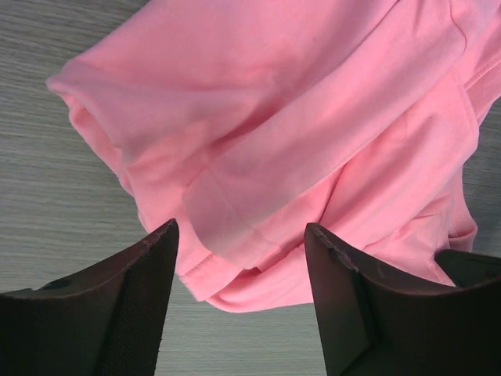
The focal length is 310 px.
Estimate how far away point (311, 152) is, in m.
0.177
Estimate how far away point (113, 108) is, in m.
0.161
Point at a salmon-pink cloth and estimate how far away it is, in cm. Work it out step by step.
Pixel: (251, 121)
Opposite edges: (98, 155), (470, 155)
Apparent size = 470 − 98 = 372 px
True size ≈ 22.4 cm
Distance = focal length × true size ÷ apparent size = 310 × 22.4 ÷ 372 = 18.7 cm
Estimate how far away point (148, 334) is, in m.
0.100
